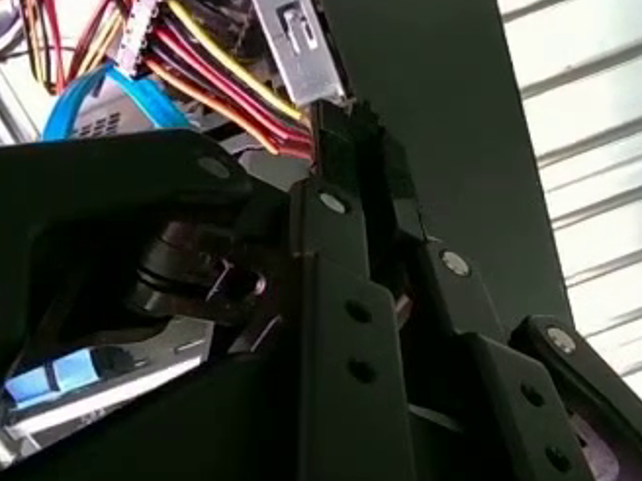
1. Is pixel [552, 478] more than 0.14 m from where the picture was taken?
No
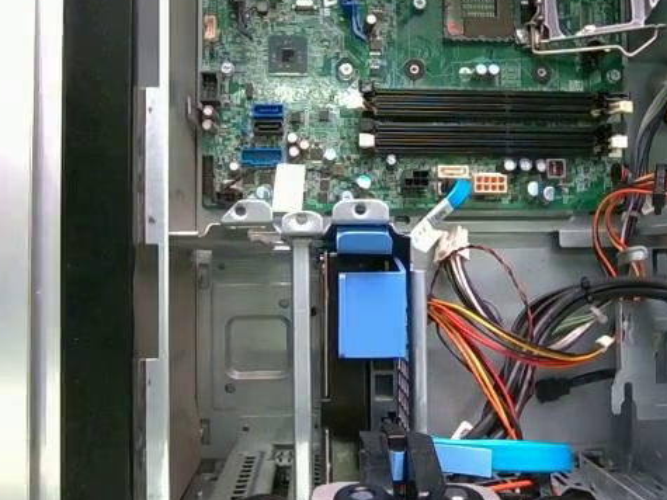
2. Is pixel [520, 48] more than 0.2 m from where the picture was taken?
Yes
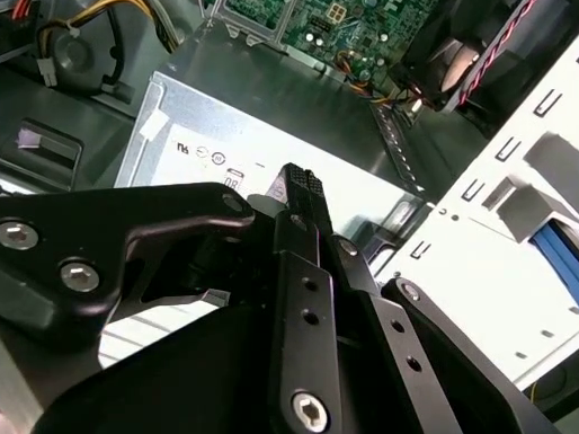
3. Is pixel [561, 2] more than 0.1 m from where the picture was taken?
Yes
